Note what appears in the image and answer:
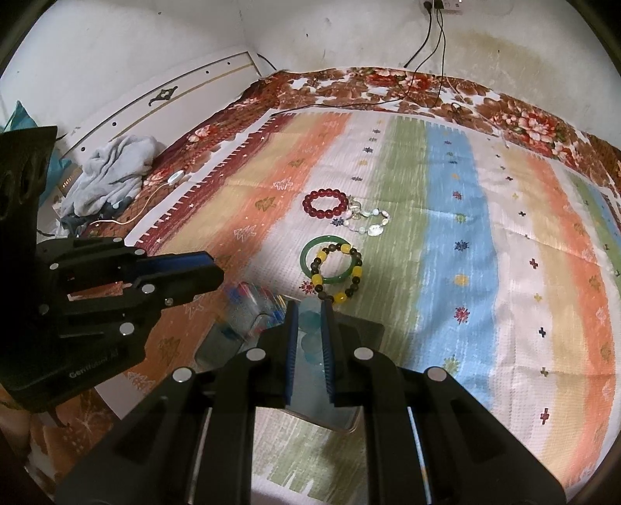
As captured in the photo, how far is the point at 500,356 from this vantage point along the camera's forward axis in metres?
0.188

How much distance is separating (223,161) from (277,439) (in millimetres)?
595

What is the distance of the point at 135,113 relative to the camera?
0.595 metres

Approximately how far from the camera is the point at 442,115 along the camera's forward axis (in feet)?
1.960

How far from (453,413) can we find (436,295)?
23.9 centimetres

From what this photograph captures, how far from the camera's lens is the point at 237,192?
17.66 inches

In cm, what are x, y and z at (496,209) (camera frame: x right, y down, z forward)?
(33.2, -7.4, 32.5)

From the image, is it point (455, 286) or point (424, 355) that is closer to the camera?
point (424, 355)

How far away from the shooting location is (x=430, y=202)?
0.360 meters

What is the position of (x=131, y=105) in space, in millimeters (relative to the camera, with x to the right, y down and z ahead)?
(-670, -547, 571)

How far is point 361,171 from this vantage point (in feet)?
1.438

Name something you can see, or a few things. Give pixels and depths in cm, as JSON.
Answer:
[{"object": "box", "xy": [341, 411], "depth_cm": 13.9}, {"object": "blue beads", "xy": [310, 329], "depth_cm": 11.8}, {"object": "white headboard", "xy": [155, 100], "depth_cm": 64.5}]

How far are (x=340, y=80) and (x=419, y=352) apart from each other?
1040 millimetres

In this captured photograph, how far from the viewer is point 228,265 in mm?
323

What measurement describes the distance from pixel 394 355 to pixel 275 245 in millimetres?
218

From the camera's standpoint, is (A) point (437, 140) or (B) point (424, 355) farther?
(A) point (437, 140)

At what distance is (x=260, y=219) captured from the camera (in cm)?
38.4

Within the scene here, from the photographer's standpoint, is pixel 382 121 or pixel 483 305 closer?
pixel 483 305
